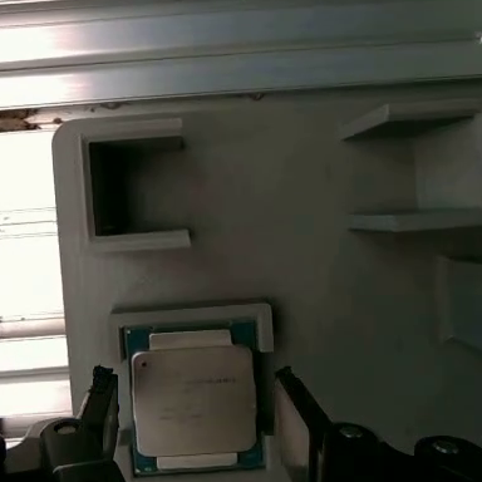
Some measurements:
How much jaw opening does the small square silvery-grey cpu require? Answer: Approx. 0.043 metres.
